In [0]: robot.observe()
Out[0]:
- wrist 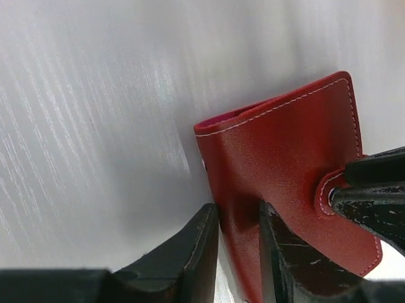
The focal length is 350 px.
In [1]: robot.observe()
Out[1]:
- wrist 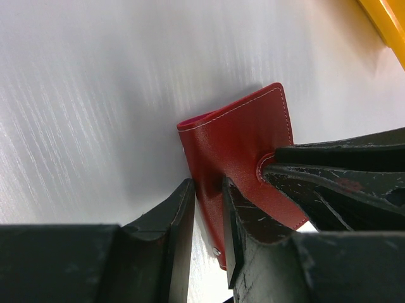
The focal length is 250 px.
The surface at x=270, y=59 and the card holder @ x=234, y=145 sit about 0.064 m from each other.
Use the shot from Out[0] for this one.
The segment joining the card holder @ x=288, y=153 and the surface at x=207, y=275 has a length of 0.072 m.
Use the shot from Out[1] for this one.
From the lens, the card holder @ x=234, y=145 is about 0.146 m away.
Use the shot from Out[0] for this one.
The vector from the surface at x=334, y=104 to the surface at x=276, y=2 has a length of 0.050 m.
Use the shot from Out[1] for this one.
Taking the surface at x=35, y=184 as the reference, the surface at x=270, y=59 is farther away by 0.049 m.
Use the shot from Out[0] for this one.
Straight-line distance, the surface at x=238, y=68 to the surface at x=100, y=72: 0.054 m.
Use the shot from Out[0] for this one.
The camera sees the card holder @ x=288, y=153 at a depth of 0.145 m.
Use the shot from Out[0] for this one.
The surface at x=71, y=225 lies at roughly 0.129 m from the camera.
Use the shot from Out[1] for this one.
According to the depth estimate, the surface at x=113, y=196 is 0.131 m from the camera.
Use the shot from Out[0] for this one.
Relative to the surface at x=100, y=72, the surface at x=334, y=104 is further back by 0.026 m.
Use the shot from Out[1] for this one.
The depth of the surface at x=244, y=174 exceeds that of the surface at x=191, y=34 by 0.021 m.
